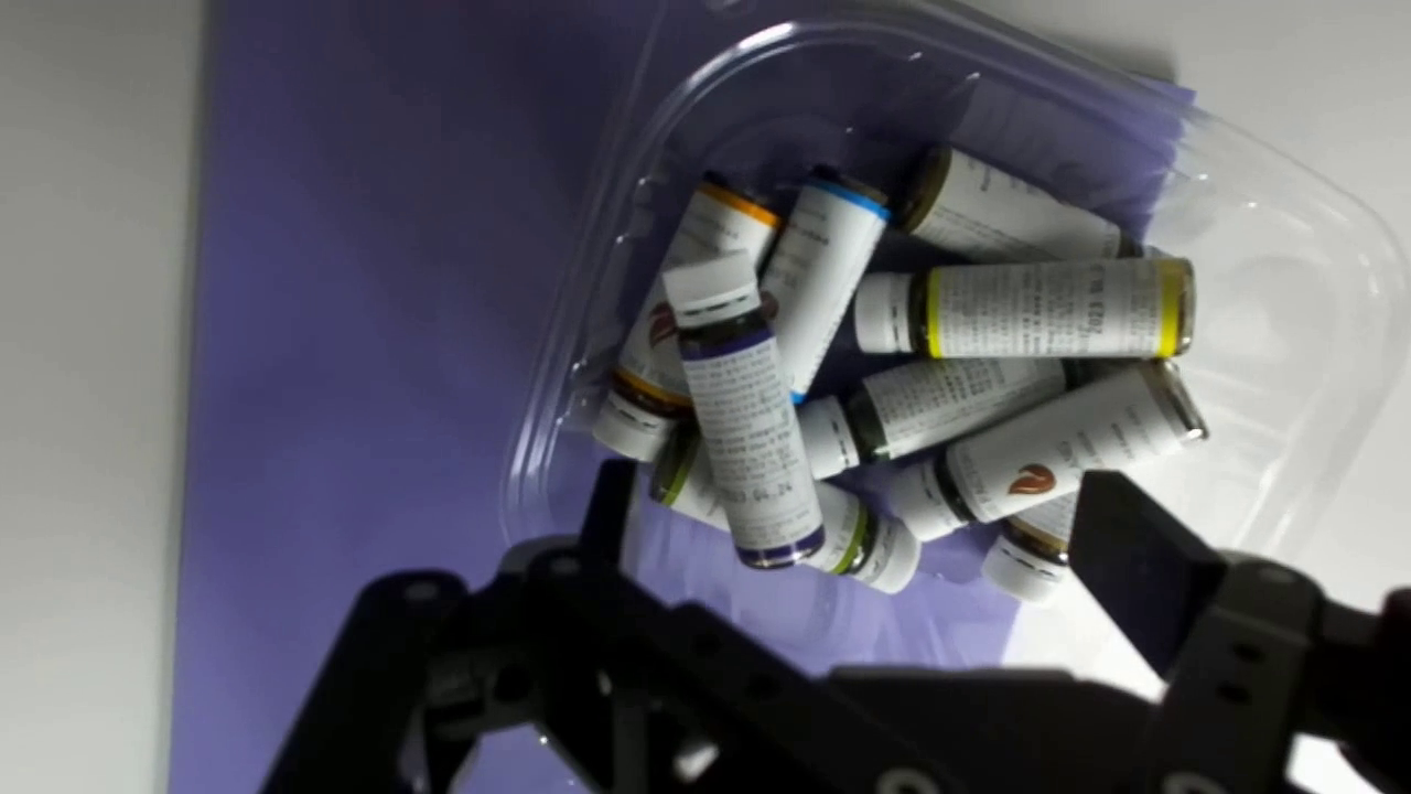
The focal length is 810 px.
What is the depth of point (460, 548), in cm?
24.7
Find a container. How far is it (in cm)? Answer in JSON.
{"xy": [840, 84], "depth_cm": 21.6}
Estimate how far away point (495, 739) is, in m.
0.261
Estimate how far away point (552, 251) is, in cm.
22.6
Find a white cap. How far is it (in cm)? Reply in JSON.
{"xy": [629, 431], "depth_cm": 21.7}
